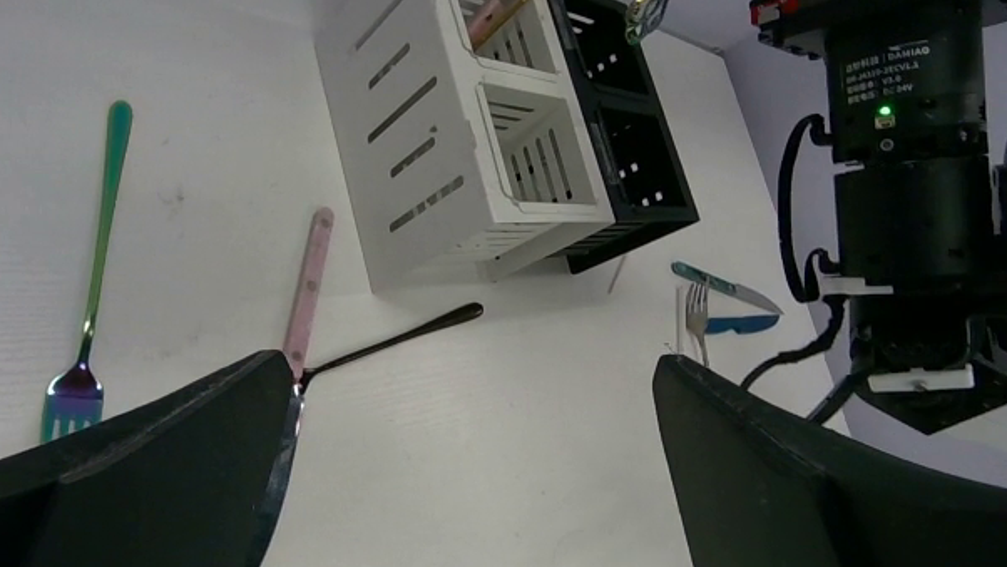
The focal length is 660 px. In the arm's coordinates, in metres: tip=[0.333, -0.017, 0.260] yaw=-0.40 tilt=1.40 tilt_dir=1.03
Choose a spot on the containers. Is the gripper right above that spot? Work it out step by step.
Containers: pixel (419, 131)
Going straight down, the gripper lands at: (157, 494)
Gap right in the image ≈ 0.073 m
Gap up in the image ≈ 0.205 m
Image right, in the arm's axes = (cos(yaw), sin(yaw)) = (cos(-0.40), sin(-0.40)) = (0.921, -0.389)
Image up, in the arm's axes = (-sin(yaw), cos(yaw)) = (0.389, 0.921)
Move = gap right × image right + gap up × image up = 0.073 × (0.921, -0.389) + 0.205 × (0.389, 0.921) = (0.147, 0.160) m
Target = tip + move = (0.333, -0.017) + (0.147, 0.160) = (0.480, 0.143) m
Length of the move = √(0.147² + 0.160²) = 0.217 m
Lined up (within 0.02 m)? 0.217 ≥ 0.02, so no
